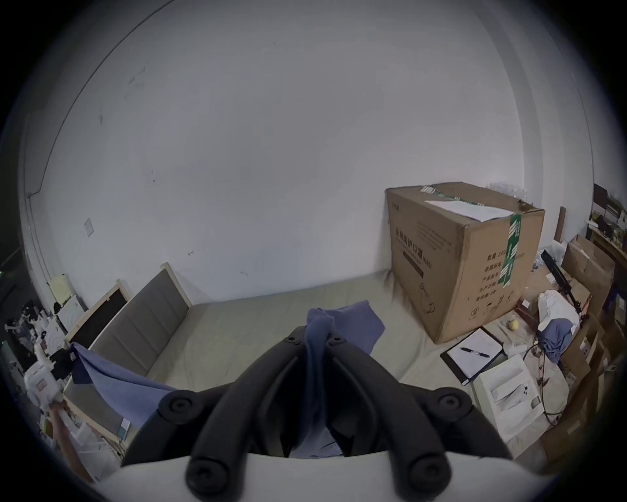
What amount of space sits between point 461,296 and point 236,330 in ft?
3.420

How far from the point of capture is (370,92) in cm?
69.1

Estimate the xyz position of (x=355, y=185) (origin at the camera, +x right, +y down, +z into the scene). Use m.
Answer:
(0.222, -0.342, 0.916)

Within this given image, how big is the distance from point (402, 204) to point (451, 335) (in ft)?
1.968

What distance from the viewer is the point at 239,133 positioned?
30.91 inches

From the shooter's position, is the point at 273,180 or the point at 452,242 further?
the point at 273,180

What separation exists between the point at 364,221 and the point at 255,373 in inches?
39.80

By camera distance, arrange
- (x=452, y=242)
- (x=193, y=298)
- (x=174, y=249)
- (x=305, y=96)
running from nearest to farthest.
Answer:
1. (x=452, y=242)
2. (x=305, y=96)
3. (x=174, y=249)
4. (x=193, y=298)

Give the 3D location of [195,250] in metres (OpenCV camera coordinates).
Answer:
(-0.771, -0.008, 1.058)

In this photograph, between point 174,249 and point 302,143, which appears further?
point 174,249

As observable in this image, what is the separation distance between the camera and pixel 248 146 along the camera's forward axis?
818 millimetres

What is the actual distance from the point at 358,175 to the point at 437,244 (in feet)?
1.788

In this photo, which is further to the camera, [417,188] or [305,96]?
[417,188]

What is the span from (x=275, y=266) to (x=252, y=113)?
874 millimetres

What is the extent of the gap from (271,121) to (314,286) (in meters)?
0.968

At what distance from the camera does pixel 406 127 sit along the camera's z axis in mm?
763

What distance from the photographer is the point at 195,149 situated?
799mm

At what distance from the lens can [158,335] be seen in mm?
822

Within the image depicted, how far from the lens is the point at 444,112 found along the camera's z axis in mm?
688

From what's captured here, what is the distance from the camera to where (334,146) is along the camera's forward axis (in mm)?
829

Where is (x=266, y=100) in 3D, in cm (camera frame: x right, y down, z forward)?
(-23.4, -75.5, 71.6)

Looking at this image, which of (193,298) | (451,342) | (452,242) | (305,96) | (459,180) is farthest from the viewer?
(193,298)

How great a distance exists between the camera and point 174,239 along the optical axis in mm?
1022
